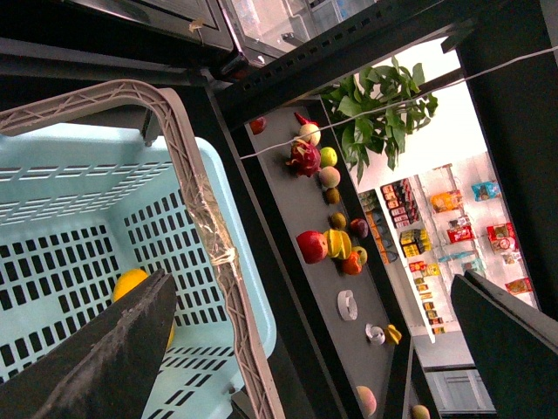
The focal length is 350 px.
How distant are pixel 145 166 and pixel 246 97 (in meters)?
0.385

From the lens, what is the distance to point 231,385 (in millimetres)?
362

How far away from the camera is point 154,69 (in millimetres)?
609

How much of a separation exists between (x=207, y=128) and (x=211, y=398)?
1.751 ft

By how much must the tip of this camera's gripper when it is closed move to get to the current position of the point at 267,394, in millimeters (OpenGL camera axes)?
(-16, -93, -118)

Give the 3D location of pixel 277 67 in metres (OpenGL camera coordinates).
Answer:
(-0.002, 0.285, -0.675)

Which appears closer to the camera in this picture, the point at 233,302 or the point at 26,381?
the point at 26,381

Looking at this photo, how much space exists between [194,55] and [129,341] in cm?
66.1

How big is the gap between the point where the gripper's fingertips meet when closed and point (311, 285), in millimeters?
813

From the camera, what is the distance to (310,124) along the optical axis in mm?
1263

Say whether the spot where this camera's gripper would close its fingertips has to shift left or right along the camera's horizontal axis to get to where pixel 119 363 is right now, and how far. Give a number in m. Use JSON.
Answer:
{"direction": "left", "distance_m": 0.042}

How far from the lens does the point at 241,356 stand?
22.3 cm

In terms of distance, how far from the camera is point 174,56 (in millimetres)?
609

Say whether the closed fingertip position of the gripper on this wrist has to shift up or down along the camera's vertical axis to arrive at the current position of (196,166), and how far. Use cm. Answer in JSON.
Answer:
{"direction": "up", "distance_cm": 5.3}

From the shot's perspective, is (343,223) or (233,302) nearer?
(233,302)

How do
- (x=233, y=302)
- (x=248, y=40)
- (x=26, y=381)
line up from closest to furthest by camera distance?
1. (x=26, y=381)
2. (x=233, y=302)
3. (x=248, y=40)

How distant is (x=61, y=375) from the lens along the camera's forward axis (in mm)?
61

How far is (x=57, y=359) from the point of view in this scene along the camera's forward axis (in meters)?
0.064

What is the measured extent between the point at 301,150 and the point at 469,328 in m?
1.014

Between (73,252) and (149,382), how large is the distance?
43.5 cm

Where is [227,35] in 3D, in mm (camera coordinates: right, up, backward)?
(-103, 357, -690)

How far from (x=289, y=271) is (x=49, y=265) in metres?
0.563

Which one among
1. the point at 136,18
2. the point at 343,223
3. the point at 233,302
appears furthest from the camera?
the point at 343,223

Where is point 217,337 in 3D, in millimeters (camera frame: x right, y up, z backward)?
(-85, -170, -480)

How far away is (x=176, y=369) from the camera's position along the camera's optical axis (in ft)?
1.377

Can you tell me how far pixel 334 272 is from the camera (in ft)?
4.081

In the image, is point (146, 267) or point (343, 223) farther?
point (343, 223)
